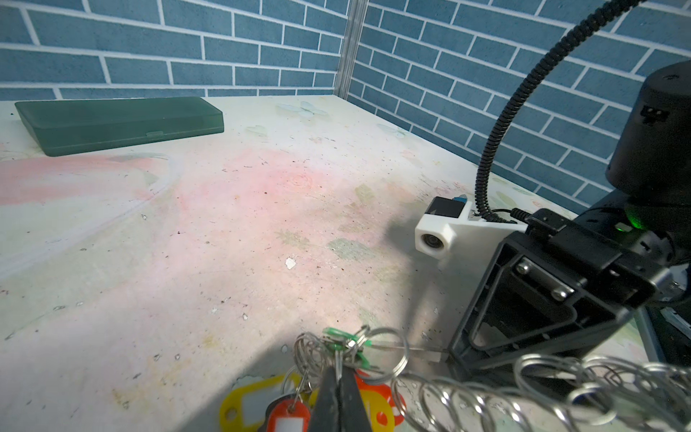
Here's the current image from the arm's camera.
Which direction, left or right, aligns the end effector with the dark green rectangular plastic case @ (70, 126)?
left
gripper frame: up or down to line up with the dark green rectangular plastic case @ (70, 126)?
up
